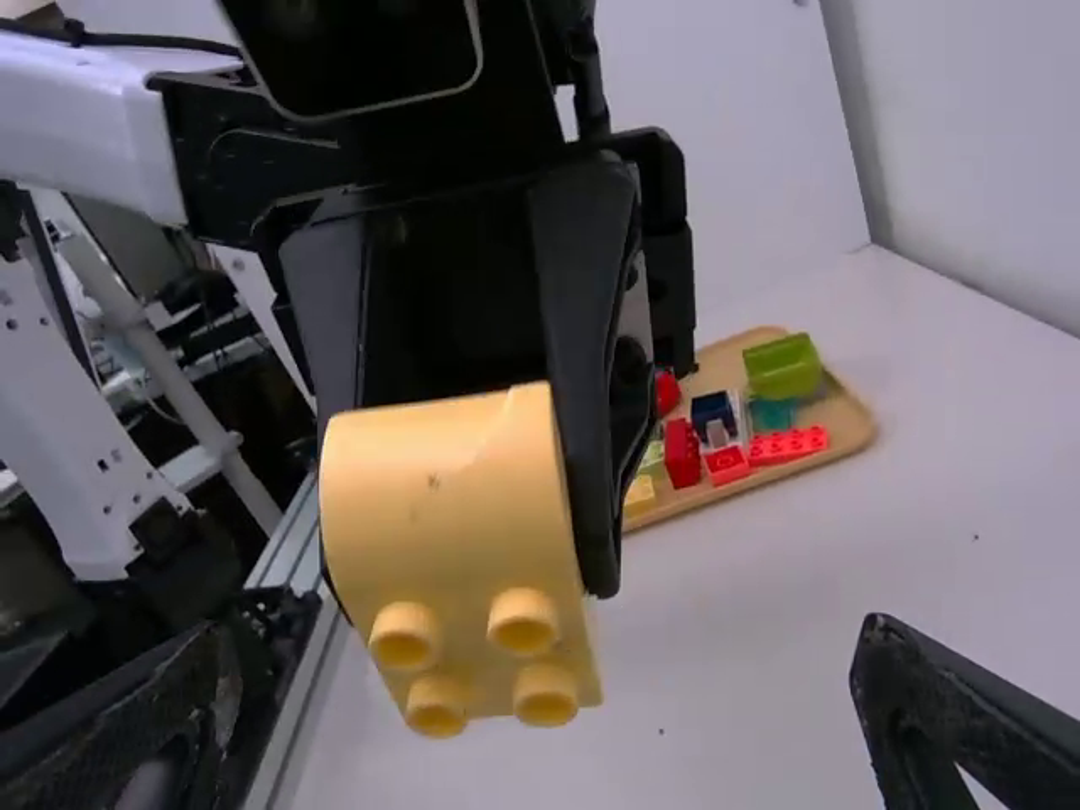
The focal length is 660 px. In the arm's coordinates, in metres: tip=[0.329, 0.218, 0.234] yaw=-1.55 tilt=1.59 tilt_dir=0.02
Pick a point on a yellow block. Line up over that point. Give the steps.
Yellow block: at (448, 535)
Where the gripper would land: (546, 655)
Offset right in the picture ≈ -0.003 m
Offset up in the picture ≈ -0.002 m
Picture right, in the arm's axes = (cos(yaw), sin(yaw)) = (cos(-1.55), sin(-1.55)) = (0.021, -1.000)
Picture up, in the arm's axes = (-sin(yaw), cos(yaw)) = (1.000, 0.021)
Move = offset right × picture right + offset up × picture up = -0.003 × (0.021, -1.000) + (-0.002) × (1.000, 0.021) = (-0.002, 0.003) m
Target = tip + move = (0.329, 0.218) + (-0.002, 0.003) = (0.327, 0.221) m
Length of the move = √((-0.002)² + 0.003²) = 0.004 m
Already lined up (within 0.02 m)? 0.004 < 0.02, so yes
